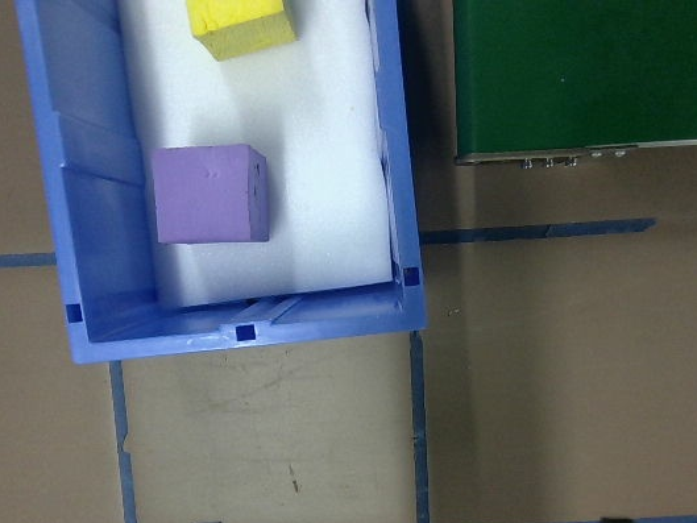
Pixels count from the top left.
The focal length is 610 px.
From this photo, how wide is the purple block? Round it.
7 cm.
